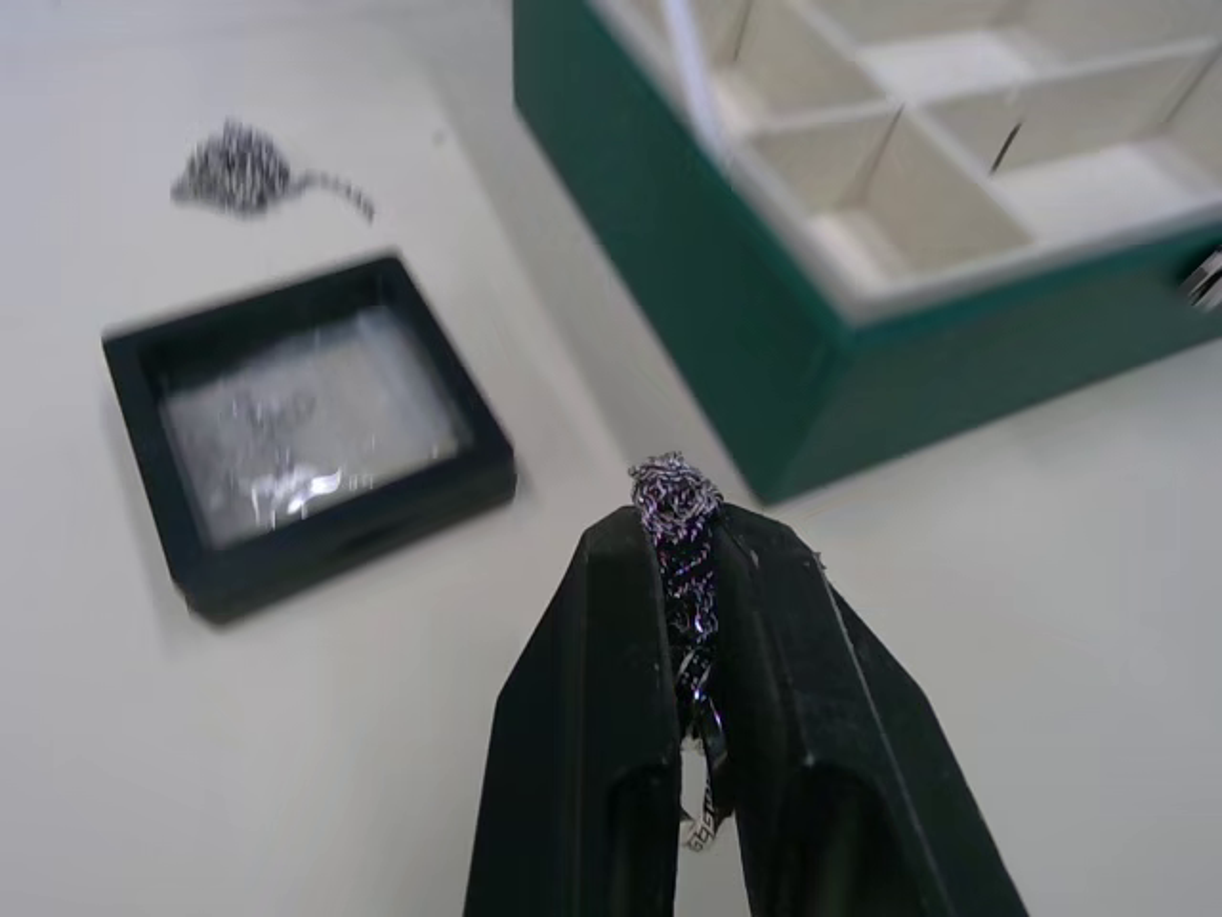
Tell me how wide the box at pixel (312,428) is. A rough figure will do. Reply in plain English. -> A grasp on the box at pixel (312,428) requires a jaw opening of about 7 centimeters.
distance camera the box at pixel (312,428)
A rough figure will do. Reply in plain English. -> Relative to the camera, the box at pixel (312,428) sits at a depth of 17 centimeters.
